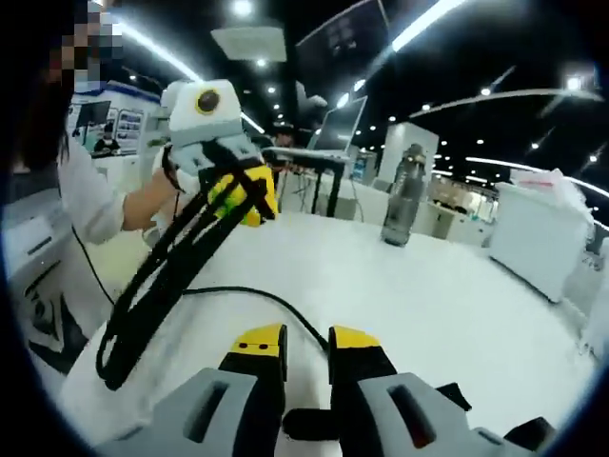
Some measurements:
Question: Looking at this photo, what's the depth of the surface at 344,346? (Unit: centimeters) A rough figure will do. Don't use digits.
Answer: Eight centimetres

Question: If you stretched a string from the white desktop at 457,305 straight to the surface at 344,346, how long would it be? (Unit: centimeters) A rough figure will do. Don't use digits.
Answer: Twenty-five centimetres

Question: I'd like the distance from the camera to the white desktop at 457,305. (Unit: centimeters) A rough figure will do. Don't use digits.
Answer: Twenty-three centimetres

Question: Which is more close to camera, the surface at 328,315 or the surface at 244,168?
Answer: The surface at 244,168

